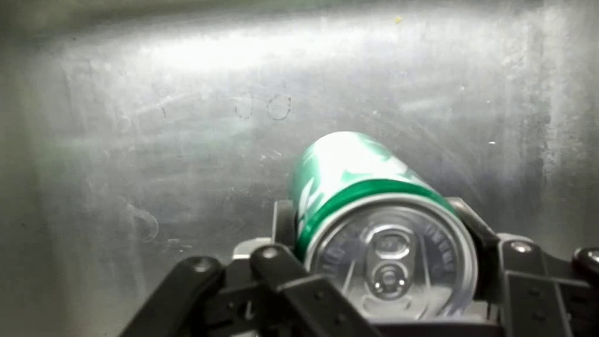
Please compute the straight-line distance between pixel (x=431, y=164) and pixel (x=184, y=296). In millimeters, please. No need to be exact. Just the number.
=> 228
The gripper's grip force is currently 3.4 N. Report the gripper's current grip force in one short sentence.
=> The gripper's current grip force is 3.4 N.
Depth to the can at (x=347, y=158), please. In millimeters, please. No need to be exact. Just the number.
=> 174
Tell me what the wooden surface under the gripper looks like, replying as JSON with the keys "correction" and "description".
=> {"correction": "The surface is not wooden; it looks like metal.", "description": "grey, shiny and scratched"}
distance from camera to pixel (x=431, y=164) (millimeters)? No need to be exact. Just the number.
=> 294
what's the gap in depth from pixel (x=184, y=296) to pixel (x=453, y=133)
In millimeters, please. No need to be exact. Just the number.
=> 189
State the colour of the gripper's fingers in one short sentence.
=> The gripper's fingers are mostly black.
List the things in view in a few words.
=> Drink can, gripper fingers, metal surface
